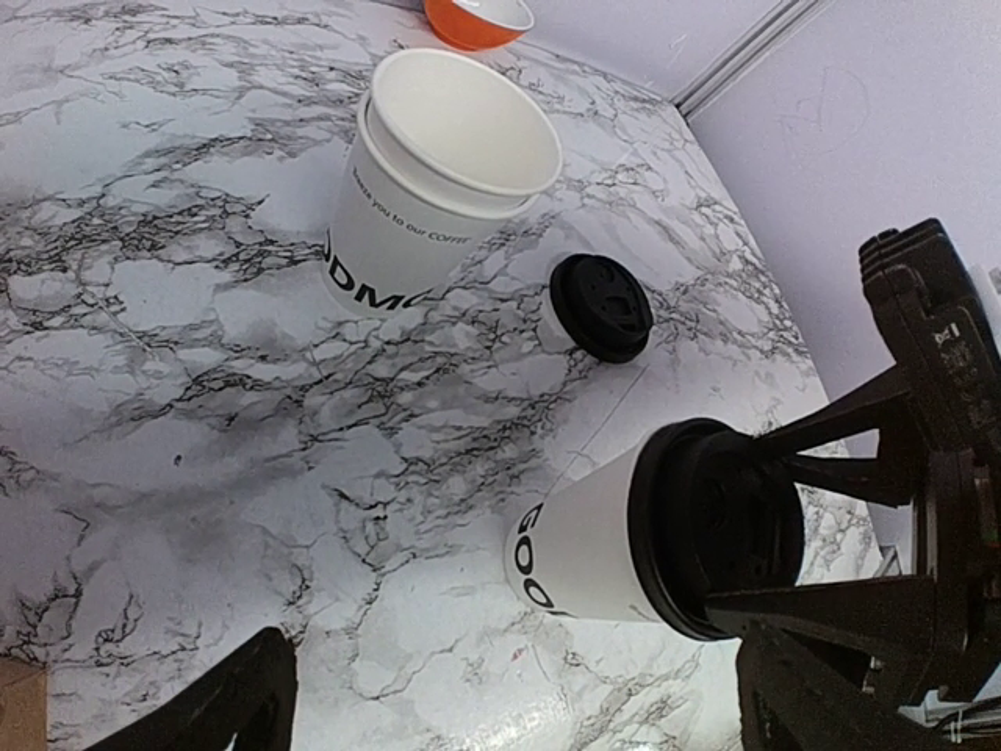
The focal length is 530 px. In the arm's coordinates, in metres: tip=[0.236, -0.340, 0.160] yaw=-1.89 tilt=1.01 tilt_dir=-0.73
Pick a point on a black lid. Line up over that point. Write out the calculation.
Black lid: pixel (599, 301)
Spot straight below the gripper: (332, 636)
Offset right in the image ≈ 0.156 m
Offset up in the image ≈ 0.220 m
Image right, in the arm's axes = (cos(yaw), sin(yaw)) = (cos(-1.89), sin(-1.89)) = (-0.314, -0.949)
Image up, in the arm's axes = (-sin(yaw), cos(yaw)) = (0.949, -0.314)
Move = offset right × image right + offset up × image up = 0.156 × (-0.314, -0.949) + 0.220 × (0.949, -0.314) = (0.160, -0.217) m
Goal = tip + move = (0.236, -0.340) + (0.160, -0.217) = (0.396, -0.557) m
Distance to move = √(0.160² + (-0.217)²) = 0.270 m
Already lined up (within 0.02 m)? 0.270 ≥ 0.02, so no
